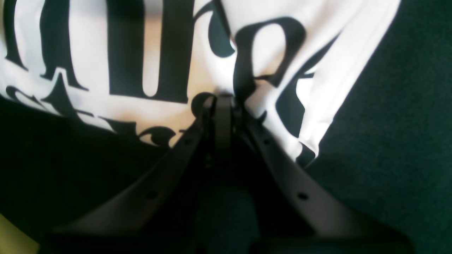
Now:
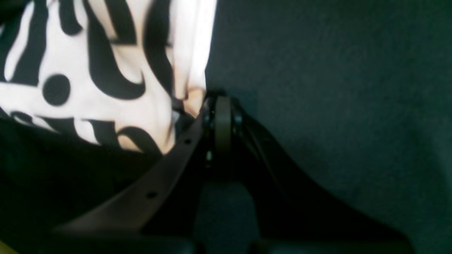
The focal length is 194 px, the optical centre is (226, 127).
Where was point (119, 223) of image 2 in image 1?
on the gripper
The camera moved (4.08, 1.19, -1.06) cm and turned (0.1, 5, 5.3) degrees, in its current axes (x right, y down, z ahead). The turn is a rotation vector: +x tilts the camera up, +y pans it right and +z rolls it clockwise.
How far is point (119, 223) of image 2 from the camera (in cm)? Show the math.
Same point in image 1: it moves with the camera, so can't triangulate
Estimated depth ~ 4.7 cm
